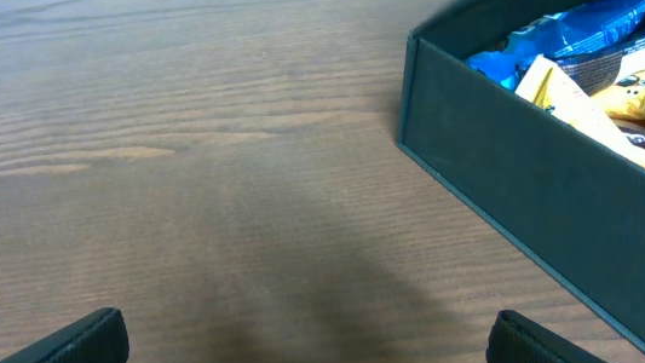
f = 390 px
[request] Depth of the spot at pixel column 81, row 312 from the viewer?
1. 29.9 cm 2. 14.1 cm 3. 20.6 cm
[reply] 3.
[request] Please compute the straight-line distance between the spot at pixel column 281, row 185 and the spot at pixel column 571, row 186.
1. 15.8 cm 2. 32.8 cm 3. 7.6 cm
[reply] 1.
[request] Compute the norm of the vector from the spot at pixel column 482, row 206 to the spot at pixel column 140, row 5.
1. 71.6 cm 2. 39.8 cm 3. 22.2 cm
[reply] 2.
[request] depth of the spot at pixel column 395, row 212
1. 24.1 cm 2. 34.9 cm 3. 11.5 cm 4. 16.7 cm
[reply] 1.
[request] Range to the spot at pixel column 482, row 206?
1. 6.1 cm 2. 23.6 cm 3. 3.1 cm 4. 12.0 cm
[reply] 2.
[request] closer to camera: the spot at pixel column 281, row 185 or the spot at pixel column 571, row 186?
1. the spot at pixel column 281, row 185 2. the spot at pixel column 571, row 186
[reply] 2.
